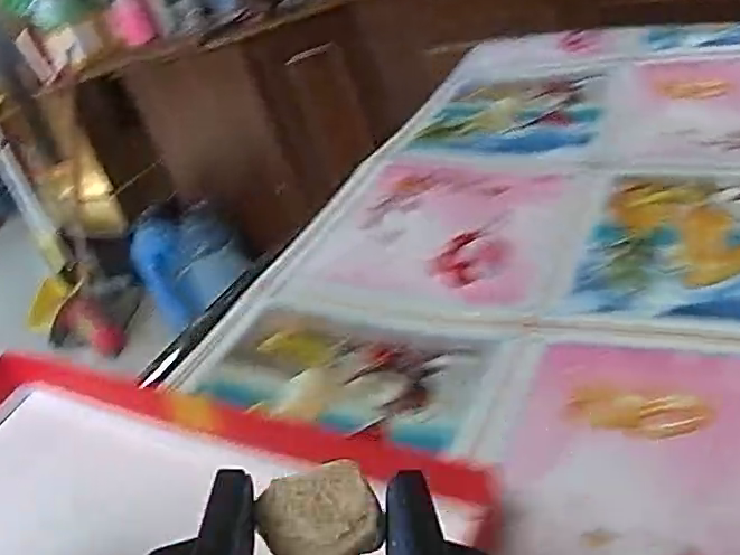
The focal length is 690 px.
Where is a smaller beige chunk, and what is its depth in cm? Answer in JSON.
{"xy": [319, 518], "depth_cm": 11.4}
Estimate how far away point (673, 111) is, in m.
0.393
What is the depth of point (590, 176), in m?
0.366
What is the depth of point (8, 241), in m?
3.253
